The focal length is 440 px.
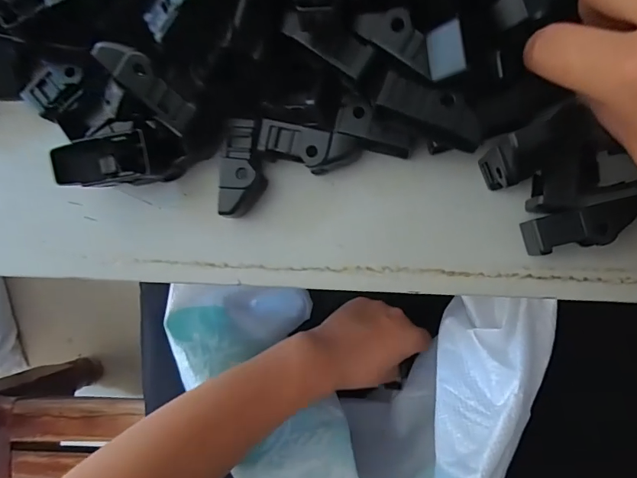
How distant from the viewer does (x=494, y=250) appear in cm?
22.0

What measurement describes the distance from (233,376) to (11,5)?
8.93 inches

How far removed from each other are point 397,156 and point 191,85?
4.13 inches

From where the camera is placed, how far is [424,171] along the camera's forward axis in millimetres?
227

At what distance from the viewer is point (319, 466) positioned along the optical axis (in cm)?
30.5

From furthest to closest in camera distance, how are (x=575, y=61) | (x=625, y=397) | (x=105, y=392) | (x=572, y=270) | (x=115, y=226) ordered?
(x=105, y=392), (x=625, y=397), (x=115, y=226), (x=572, y=270), (x=575, y=61)

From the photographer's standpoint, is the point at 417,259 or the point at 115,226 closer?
the point at 417,259

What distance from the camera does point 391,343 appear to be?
0.374 metres

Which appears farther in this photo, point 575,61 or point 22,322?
point 22,322

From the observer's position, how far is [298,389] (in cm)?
31.7

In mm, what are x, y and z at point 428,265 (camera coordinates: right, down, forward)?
(58, 14, 224)

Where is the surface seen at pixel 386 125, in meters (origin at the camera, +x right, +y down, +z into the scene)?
(0.032, -0.053, 0.209)

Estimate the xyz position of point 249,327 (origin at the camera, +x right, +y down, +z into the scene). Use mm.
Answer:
(-62, 82, 400)

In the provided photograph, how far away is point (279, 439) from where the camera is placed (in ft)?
1.107

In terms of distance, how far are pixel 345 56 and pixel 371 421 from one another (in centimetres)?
36.9

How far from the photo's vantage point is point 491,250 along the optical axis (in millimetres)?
220

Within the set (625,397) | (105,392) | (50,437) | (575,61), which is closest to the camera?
(575,61)

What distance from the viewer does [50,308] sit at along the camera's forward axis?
32.67 inches

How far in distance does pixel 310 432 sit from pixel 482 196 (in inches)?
9.28

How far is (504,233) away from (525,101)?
6.3cm

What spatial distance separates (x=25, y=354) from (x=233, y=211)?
883 mm

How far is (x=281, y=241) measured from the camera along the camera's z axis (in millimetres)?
237
